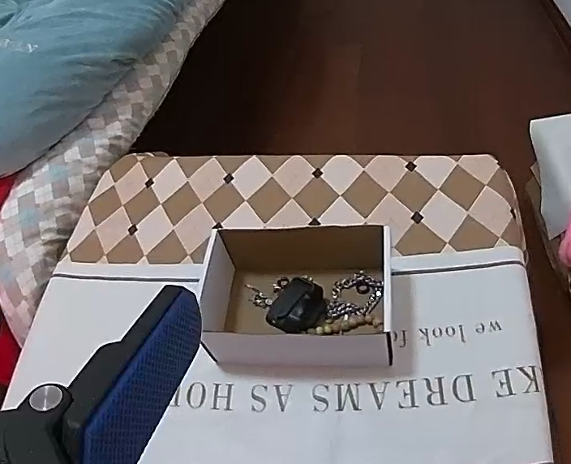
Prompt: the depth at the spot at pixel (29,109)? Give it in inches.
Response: 26.5 in

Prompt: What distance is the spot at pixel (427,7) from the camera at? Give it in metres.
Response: 1.785 m

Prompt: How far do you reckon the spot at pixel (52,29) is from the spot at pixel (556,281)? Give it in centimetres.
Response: 109.0 cm

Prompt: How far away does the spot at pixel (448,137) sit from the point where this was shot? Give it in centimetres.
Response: 130.3 cm

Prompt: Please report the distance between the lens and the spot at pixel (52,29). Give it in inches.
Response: 28.6 in

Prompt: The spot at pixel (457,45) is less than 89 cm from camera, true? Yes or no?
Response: no

